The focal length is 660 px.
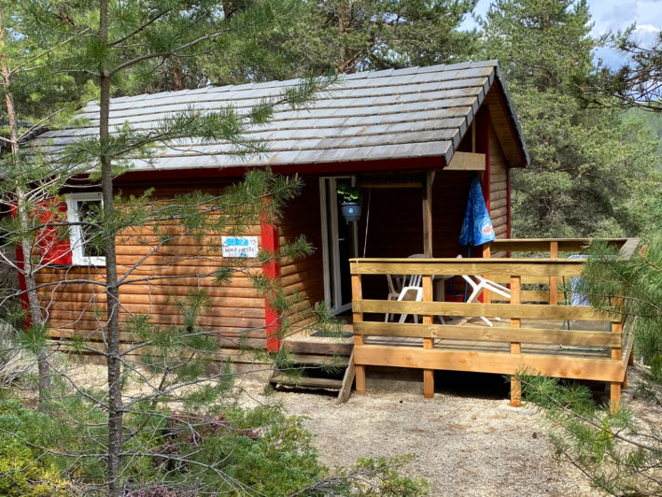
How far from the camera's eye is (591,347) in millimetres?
6587

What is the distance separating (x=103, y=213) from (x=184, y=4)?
3.80ft

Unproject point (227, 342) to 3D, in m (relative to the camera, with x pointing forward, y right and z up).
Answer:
(8.56, -1.34, -1.21)

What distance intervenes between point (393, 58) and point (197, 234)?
60.1 ft

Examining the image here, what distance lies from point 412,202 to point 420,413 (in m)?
3.76

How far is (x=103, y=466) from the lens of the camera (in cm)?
375

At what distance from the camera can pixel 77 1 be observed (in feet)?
12.3

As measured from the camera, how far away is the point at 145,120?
10.1 metres

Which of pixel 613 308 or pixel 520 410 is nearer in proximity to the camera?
pixel 613 308

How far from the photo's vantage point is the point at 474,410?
22.9 ft

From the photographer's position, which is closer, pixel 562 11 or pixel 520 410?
pixel 520 410

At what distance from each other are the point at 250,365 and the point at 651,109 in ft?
19.6

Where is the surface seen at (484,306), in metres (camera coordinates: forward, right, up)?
(7.03, 1.64, -0.63)

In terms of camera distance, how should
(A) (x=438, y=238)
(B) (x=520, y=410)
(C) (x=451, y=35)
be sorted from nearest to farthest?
(B) (x=520, y=410)
(A) (x=438, y=238)
(C) (x=451, y=35)

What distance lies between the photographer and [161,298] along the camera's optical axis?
29.3 feet

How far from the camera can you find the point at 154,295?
9036 millimetres

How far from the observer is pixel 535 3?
868 inches

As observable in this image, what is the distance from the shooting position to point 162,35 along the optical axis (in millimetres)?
3408

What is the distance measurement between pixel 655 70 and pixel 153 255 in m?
7.04

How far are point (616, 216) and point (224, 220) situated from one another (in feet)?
69.4

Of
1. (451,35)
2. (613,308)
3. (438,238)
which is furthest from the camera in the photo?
(451,35)

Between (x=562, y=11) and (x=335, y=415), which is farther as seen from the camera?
(x=562, y=11)

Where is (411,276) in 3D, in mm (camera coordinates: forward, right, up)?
(8436, 1031, -365)
